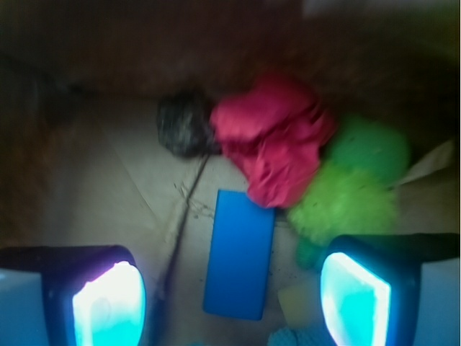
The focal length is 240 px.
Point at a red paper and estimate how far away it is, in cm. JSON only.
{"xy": [274, 140], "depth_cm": 9.2}
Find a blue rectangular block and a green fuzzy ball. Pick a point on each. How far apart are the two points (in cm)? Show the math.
Blue rectangular block: pixel (239, 253), depth ≈ 11.4 cm
Green fuzzy ball: pixel (349, 198), depth ≈ 8.9 cm
Offset across the image ≈ 4.9 cm
Depth offset = 11.4 − 8.9 = 2.5 cm
Straight-line distance = √(offset across the image² + depth offset²) = √(4.9² + 2.5²) = 5.5 cm
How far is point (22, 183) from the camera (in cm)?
14.0
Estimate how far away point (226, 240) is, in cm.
11.6
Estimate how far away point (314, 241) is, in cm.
9.8
